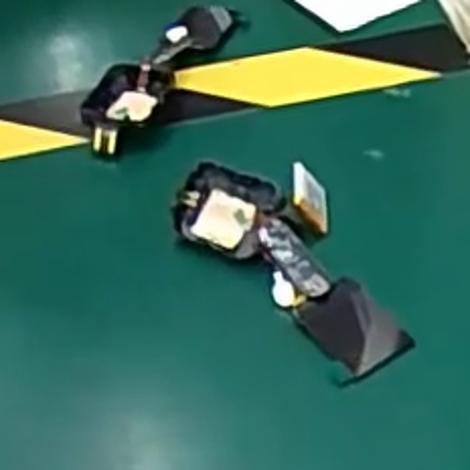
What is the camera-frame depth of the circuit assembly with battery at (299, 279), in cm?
43.9
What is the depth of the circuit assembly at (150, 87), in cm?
53.8
